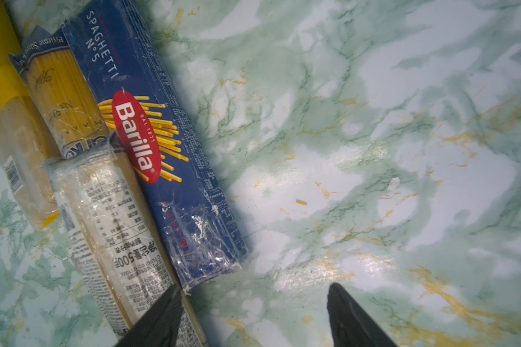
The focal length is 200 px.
Reading the image line by line, starting at the top like a page of text, which of the barcode seen at [69, 222] or the dark blue Barilla spaghetti pack seen at [107, 36] comes later? Answer: The barcode
If I pad the canvas so the barcode seen at [69, 222] ends up centred, which side needs no padding, left or right? Answer: Right
Gripper's leading side when heading for the barcode seen at [69, 222], camera view: left or right? Answer: Left
